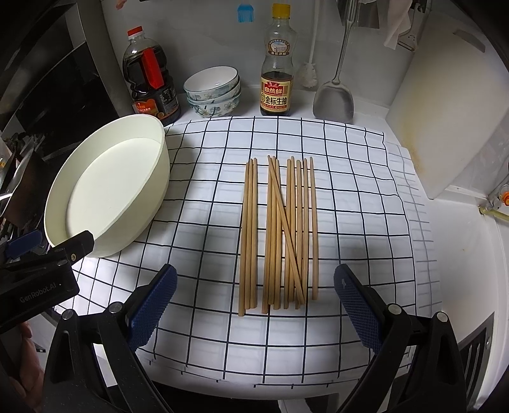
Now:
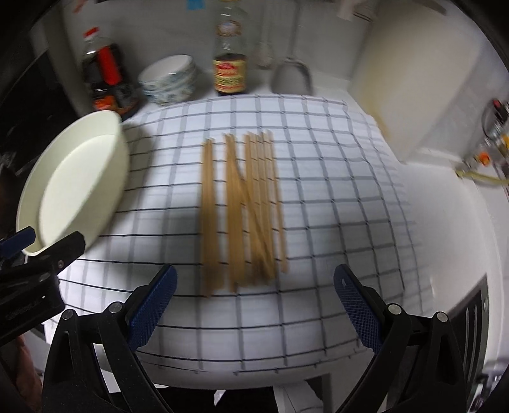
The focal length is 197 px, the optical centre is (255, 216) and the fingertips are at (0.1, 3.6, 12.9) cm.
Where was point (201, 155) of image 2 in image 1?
[244, 175]
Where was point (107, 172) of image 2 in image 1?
[150, 178]
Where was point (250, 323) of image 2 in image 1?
[276, 343]
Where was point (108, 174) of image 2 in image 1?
[151, 180]
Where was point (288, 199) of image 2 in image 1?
[323, 230]
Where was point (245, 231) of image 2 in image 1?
[282, 257]
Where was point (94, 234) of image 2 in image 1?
[130, 239]
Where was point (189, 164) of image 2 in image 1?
[231, 182]
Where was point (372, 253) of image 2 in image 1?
[393, 288]
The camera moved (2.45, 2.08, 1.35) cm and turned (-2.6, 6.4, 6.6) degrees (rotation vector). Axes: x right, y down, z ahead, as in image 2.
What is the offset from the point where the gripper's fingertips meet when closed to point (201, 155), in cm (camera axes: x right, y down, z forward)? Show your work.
In image 1: (244, 175)
Lens distortion: too large to triangulate
Estimated depth ≈ 29.5 cm
Right of the camera ≈ -8.6 cm
Down from the camera ≈ -9.8 cm
Offset = (right, down, depth) - fingertips = (-8.6, -9.8, 29.5) - (0.1, 3.6, 12.9) = (-8.7, -13.4, 16.6) cm
Between the fingers? no
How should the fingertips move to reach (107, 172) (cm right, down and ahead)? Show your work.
In image 1: (150, 178)
Lens distortion: too large to triangulate
Estimated depth ≈ 19.3 cm
Right of the camera ≈ -19.0 cm
Down from the camera ≈ -5.7 cm
Offset = (right, down, depth) - fingertips = (-19.0, -5.7, 19.3) - (0.1, 3.6, 12.9) = (-19.1, -9.3, 6.4) cm
Between the fingers? no
